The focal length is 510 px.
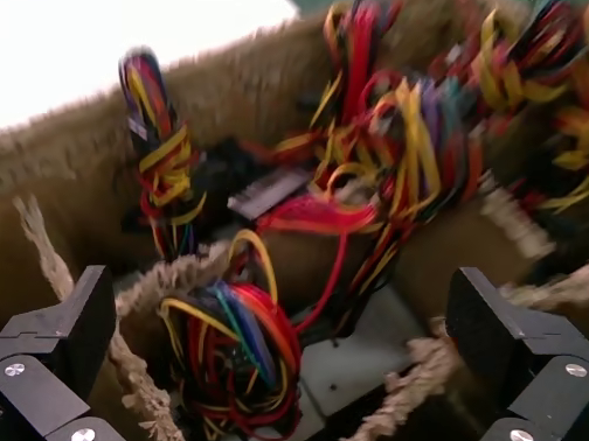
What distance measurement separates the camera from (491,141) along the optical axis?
10.93 inches

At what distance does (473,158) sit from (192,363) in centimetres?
14.3

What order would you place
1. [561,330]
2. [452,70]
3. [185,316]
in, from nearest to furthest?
[561,330] < [185,316] < [452,70]

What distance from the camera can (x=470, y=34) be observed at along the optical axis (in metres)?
0.328

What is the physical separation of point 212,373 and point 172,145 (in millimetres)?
105

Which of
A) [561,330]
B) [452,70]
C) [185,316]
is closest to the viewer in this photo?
[561,330]

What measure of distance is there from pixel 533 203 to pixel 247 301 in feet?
0.519

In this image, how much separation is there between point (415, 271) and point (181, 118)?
150mm

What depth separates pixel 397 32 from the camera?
32.7cm

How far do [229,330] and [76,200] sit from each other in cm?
12.2

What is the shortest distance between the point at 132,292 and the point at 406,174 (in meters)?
0.126

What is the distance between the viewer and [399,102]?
217 mm

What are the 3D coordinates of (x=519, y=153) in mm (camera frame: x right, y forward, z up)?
(119, 287, 35)

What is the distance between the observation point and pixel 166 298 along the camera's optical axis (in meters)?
0.216

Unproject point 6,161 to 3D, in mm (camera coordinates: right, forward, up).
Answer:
(-135, 227, 28)

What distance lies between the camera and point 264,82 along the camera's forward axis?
290mm

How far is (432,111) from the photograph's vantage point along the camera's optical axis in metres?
0.205

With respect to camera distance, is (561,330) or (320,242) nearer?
(561,330)

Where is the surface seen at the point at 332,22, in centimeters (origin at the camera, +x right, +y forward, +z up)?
(2.0, 28.9, 10.9)

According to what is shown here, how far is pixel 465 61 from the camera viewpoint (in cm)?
29.9

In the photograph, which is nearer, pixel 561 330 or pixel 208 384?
pixel 561 330

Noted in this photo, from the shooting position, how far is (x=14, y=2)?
28.17 inches
